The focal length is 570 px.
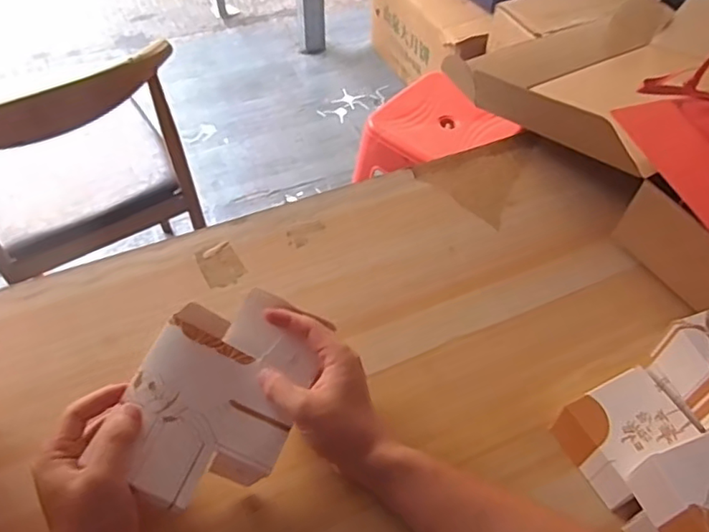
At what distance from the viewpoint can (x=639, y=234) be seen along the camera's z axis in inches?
24.32

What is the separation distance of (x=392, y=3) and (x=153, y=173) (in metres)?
1.237

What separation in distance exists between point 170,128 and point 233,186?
28.94 inches

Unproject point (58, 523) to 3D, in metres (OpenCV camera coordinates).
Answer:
(-0.212, 0.186, 0.404)

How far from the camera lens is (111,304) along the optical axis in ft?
1.959

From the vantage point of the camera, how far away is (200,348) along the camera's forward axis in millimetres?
486

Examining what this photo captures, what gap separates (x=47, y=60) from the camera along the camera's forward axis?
224.4 centimetres

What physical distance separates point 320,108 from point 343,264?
4.989ft

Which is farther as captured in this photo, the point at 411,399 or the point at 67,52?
the point at 67,52

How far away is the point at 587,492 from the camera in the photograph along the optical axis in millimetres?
480

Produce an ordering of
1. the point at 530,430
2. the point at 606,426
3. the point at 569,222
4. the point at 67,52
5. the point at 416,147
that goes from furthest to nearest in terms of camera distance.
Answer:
the point at 67,52 > the point at 416,147 > the point at 569,222 > the point at 530,430 > the point at 606,426

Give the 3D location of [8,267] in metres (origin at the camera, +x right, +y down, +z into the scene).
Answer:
(-0.625, 0.006, 1.057)

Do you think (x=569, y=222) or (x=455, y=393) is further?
(x=569, y=222)

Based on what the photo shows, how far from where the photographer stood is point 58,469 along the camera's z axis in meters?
0.410

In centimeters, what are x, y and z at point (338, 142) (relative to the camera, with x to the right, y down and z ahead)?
(-5.0, -39.8, 190.2)

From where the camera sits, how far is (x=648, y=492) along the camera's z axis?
0.409 m

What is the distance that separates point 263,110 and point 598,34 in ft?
4.491

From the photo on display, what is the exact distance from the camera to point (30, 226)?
1085 mm

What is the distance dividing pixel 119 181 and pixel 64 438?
2.746ft

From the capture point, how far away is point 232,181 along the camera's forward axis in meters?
1.797

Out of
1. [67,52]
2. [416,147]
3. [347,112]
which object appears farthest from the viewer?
[67,52]

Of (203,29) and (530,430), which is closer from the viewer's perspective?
(530,430)

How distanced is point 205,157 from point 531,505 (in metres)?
1.671
